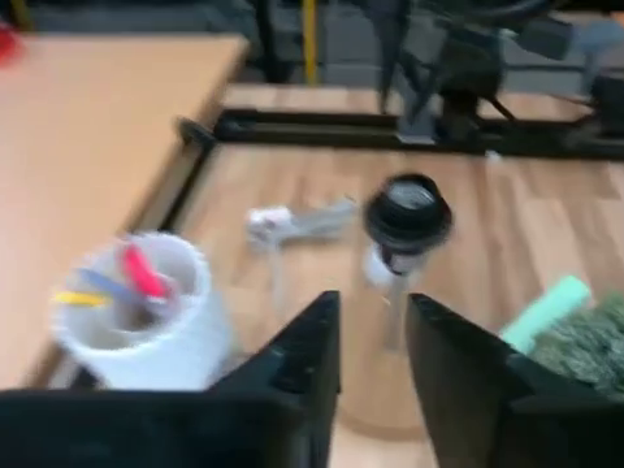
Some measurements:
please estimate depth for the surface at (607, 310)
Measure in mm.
Close to 298mm.
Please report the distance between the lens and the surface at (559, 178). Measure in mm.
Looks like 551mm.
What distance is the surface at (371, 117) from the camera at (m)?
Maybe 0.640m.
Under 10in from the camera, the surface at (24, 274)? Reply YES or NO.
NO
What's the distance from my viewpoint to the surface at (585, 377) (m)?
Close to 0.266m.
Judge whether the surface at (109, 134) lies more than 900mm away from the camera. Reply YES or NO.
NO
